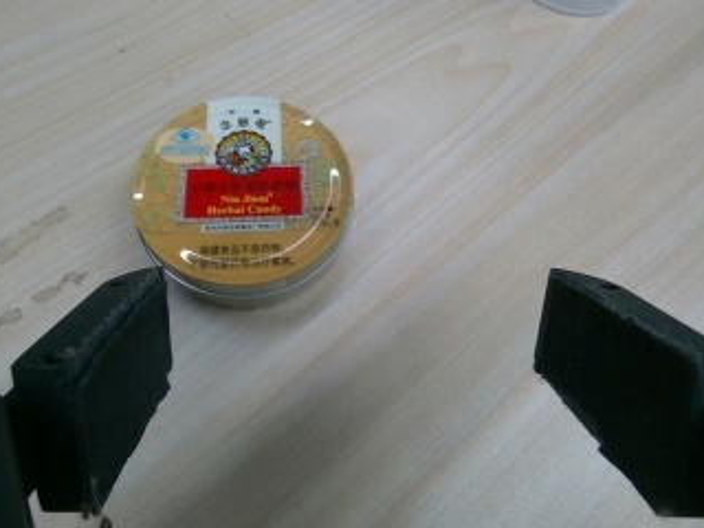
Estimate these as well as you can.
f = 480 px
Which is further off, pixel (298, 276) or pixel (135, 339)?
=> Pixel (298, 276) is deeper.
I want the one farther from the camera, pixel (584, 177) or pixel (234, 375).
=> Pixel (584, 177), I'd say.
What distance is pixel (326, 249) from the camera at in centimetres?
=> I'd say 14.4 cm.
